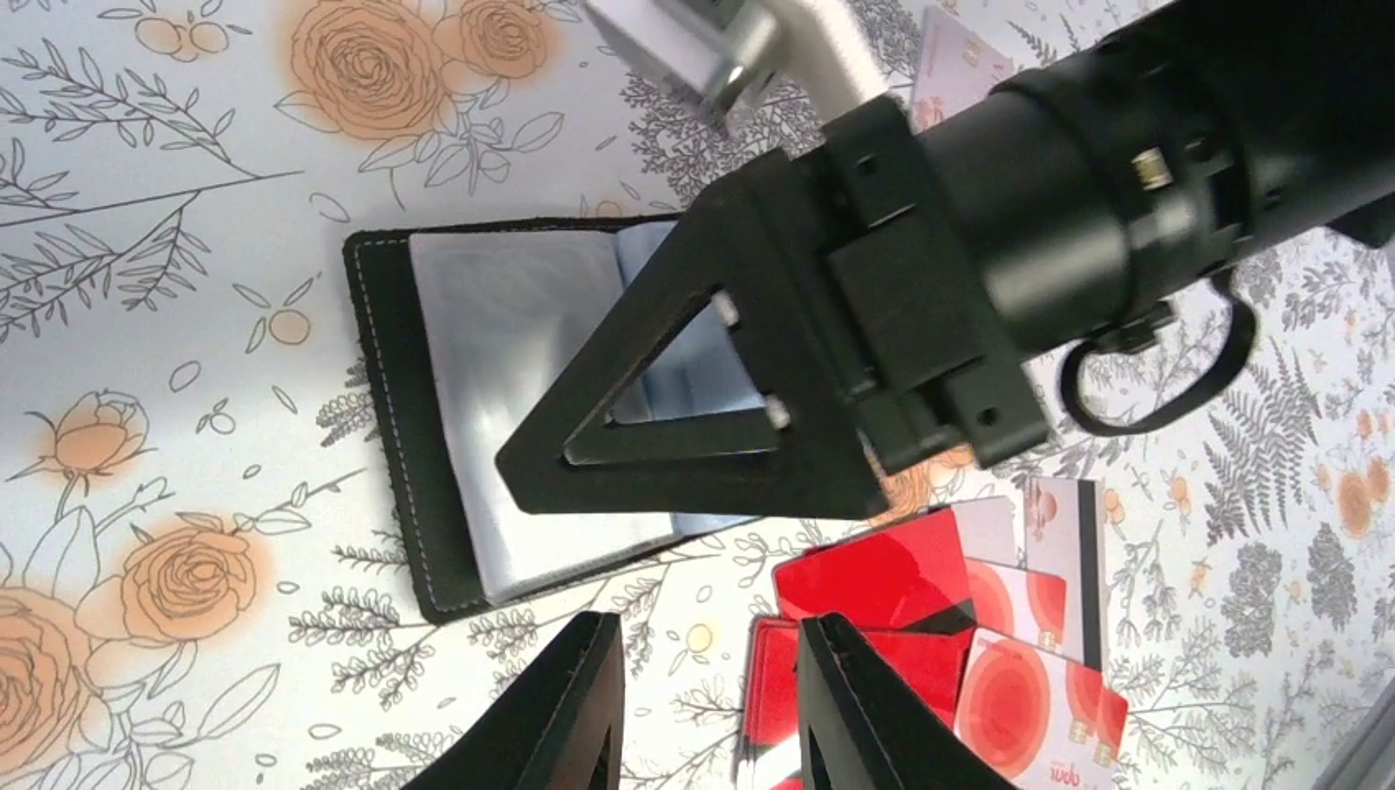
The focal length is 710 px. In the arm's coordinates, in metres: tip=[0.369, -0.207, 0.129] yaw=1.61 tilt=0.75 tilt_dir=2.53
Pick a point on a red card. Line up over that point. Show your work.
Red card: pixel (889, 576)
Where the gripper would land: (517, 574)
Error right in the image ≈ 0.140 m
Error up in the image ≈ -0.011 m
Image right, in the arm's axes = (cos(yaw), sin(yaw)) = (cos(1.61), sin(1.61)) = (-0.039, 0.999)
Image up, in the arm's axes = (-sin(yaw), cos(yaw)) = (-0.999, -0.039)
Move = error right × image right + error up × image up = 0.140 × (-0.039, 0.999) + (-0.011) × (-0.999, -0.039) = (0.006, 0.140) m
New position = tip + move = (0.369, -0.207) + (0.006, 0.140) = (0.375, -0.067) m
Distance to move = √(0.006² + 0.140²) = 0.140 m
Lined up already (within 0.02 m)? 0.140 ≥ 0.02, so no
